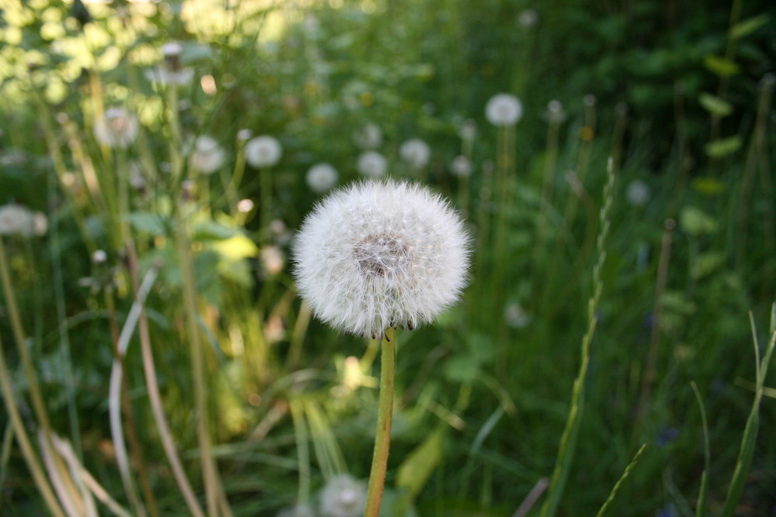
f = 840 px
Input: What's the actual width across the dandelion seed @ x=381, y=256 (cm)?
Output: 4.8 centimetres
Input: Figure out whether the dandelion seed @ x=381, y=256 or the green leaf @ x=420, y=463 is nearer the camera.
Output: the dandelion seed
